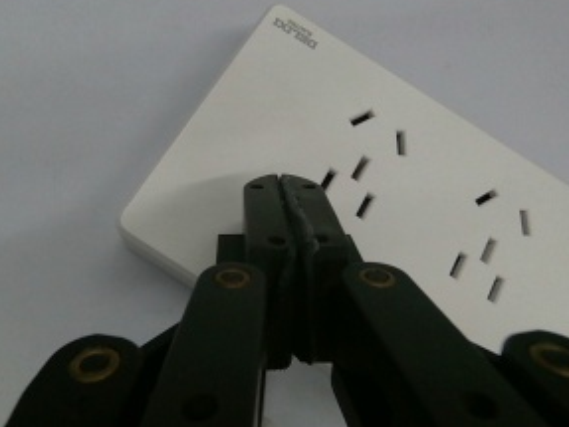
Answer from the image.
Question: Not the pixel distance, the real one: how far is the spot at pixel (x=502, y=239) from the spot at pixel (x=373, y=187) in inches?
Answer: 1.6 inches

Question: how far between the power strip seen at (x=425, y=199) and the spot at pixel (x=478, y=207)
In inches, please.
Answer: Around 0.7 inches, point to point.

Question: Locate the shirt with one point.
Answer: I can't tell, because I don't see any shirt.

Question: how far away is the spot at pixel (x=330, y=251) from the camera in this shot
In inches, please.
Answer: The spot at pixel (x=330, y=251) sits about 3.1 inches away.

